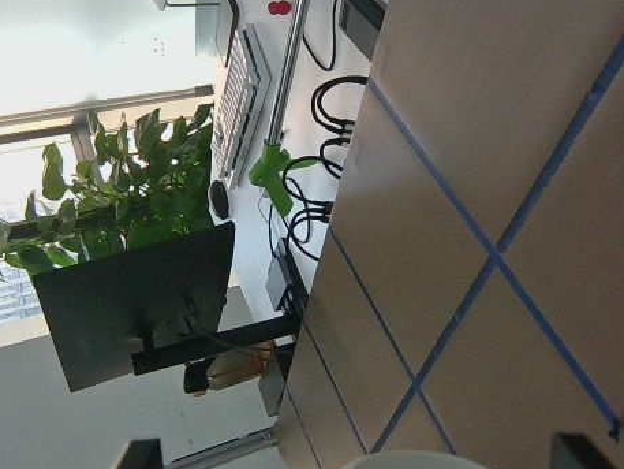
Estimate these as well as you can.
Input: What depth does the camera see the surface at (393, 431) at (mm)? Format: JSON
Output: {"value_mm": 798}
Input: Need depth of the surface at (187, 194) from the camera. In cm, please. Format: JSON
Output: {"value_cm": 296.6}
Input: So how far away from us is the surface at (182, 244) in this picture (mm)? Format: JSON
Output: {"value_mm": 1007}
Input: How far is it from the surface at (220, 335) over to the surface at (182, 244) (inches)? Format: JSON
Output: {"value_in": 10.4}
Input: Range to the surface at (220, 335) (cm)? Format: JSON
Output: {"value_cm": 120.1}
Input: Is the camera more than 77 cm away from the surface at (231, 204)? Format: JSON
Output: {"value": true}
